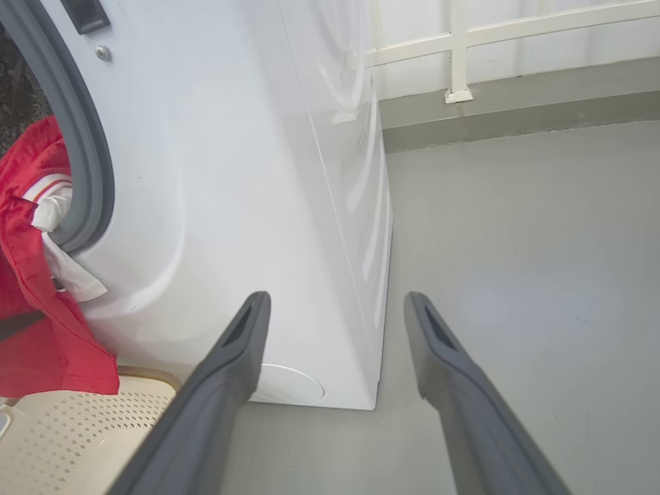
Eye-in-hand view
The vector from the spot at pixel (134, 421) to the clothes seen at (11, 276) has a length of 27.7 centimetres.
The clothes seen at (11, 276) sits 32.3 centimetres from the camera.
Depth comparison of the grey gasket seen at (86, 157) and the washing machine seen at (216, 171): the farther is the grey gasket.
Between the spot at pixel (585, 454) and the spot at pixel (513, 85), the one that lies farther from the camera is the spot at pixel (513, 85).
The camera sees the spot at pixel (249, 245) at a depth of 24.6 centimetres.
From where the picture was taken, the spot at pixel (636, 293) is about 46.7 centimetres away.
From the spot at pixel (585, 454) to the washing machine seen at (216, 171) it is 44.3 centimetres.
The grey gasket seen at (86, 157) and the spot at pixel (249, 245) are 13.6 centimetres apart.
